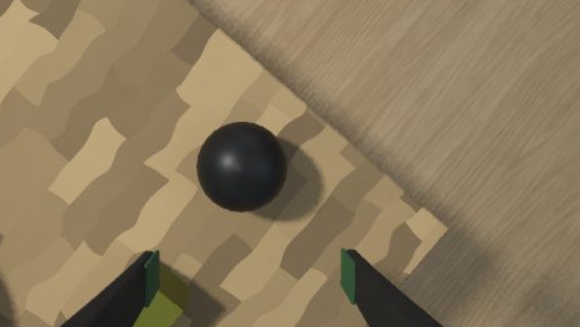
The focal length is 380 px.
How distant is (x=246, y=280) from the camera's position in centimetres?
32.0

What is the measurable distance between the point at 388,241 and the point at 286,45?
0.71 metres

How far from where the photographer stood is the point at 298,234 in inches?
12.72

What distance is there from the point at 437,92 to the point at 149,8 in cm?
88.0

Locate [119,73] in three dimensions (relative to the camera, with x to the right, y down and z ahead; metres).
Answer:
(-0.135, -0.071, 0.289)

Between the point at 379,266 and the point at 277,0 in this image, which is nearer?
the point at 379,266

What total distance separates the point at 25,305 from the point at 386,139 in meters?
0.87

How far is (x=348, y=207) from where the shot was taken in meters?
0.33

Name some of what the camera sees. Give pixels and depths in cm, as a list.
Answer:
- ball (241,167): 24.4 cm
- block (160,311): 27.1 cm

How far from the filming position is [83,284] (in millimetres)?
301

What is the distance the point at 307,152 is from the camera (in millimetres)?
317

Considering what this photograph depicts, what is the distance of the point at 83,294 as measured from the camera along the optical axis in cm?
30.2

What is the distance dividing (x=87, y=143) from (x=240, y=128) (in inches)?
5.20

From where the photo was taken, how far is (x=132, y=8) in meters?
0.28

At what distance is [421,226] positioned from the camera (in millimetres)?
338

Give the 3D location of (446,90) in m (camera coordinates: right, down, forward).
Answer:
(0.408, -0.193, 1.014)
